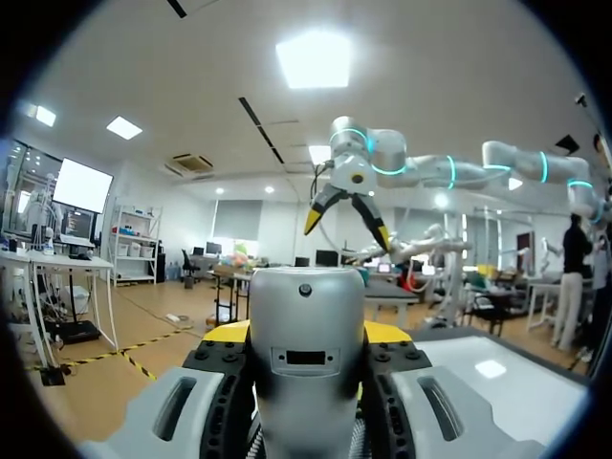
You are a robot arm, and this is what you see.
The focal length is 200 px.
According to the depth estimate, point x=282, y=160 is 3.40 m from the camera.
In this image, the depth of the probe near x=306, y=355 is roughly 0.07 m.
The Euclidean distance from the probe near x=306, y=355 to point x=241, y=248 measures 2.26 m.
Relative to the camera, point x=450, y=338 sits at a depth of 0.42 m.
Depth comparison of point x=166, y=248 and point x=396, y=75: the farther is point x=166, y=248.
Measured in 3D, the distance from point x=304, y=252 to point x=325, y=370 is 4.97 m.
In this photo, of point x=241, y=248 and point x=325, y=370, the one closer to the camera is point x=325, y=370.
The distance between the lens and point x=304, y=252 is 5.02 m.
